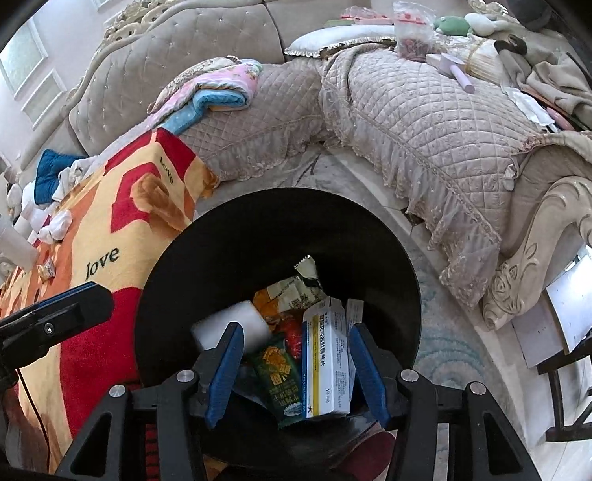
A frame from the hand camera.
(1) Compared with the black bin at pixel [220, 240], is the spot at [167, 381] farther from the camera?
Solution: no
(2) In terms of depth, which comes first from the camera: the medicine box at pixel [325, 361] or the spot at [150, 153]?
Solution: the medicine box at pixel [325, 361]
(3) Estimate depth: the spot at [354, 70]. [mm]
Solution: 720 mm
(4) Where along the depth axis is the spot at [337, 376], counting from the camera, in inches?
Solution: 7.0 in
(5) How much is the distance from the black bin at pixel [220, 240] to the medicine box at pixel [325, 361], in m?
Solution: 0.147 m
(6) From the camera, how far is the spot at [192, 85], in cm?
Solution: 72.9 cm
